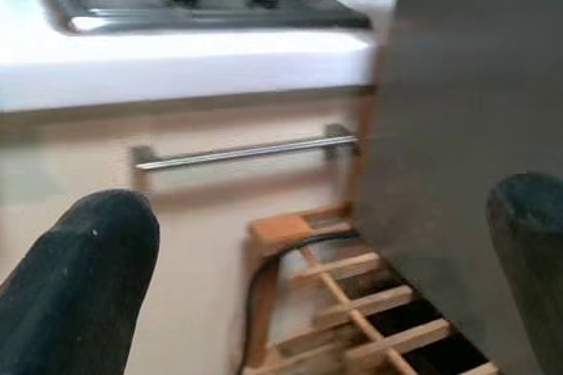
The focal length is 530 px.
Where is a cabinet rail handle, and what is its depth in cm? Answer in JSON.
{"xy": [337, 136], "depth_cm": 47.2}
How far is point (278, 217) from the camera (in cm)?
48.8
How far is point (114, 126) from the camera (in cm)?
38.3
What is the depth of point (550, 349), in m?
0.081
